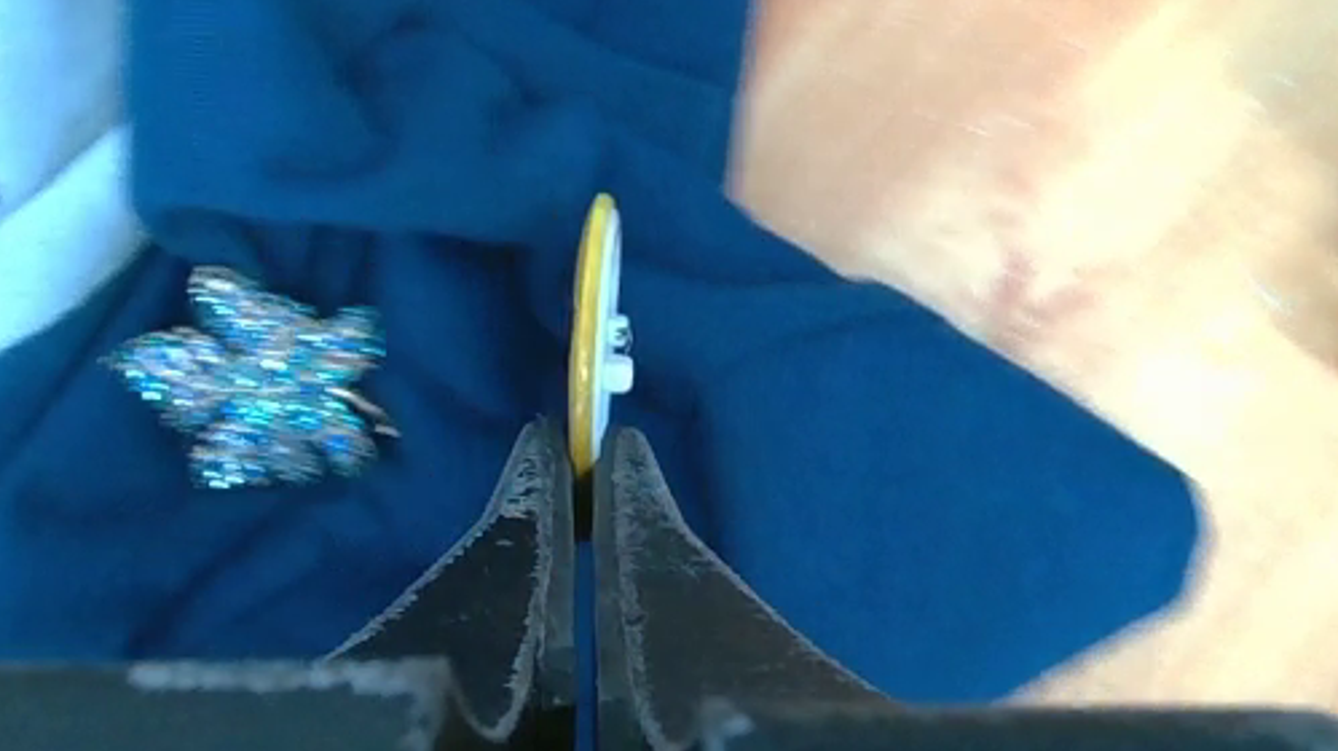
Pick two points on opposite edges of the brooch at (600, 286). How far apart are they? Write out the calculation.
Actual size ≈ 3.0 cm
Edge pixels: (600, 194), (600, 438)
Apparent size = 438 − 194 = 244 px
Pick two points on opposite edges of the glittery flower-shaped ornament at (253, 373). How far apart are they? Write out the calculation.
Actual size ≈ 3.8 cm
Edge pixels: (126, 386), (380, 362)
Apparent size = √((380 − 126)² + (386 − 362)²) = 255 px
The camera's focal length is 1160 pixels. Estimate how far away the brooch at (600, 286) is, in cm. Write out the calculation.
Distance = focal length × actual size ÷ apparent size = 1160 × 3.0 ÷ 244 = 14.3 cm
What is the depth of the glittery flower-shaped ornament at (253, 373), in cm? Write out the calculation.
Distance = focal length × actual size ÷ apparent size = 1160 × 3.8 ÷ 255 = 17.3 cm
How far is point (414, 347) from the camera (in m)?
0.161
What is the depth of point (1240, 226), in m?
0.182
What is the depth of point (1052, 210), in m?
0.184
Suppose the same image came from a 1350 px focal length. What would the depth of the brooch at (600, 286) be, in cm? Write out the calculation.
Distance = focal length × actual size ÷ apparent size = 1350 × 3.0 ÷ 244 = 16.6 cm
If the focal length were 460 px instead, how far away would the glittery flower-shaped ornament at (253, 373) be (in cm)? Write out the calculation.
Distance = focal length × actual size ÷ apparent size = 460 × 3.8 ÷ 255 = 6.9 cm
